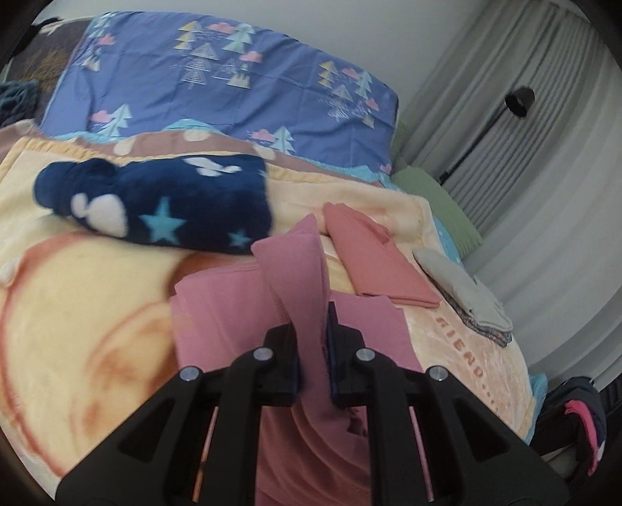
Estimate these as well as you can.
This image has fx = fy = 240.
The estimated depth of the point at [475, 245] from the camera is 0.844 meters.
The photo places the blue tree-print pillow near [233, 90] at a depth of 0.674 meters.
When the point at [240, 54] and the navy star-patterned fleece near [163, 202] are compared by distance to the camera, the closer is the navy star-patterned fleece near [163, 202].
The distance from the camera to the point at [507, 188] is 0.797 meters.
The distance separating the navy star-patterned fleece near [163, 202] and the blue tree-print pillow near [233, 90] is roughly 0.686 meters.
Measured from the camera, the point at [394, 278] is 0.382 meters away.
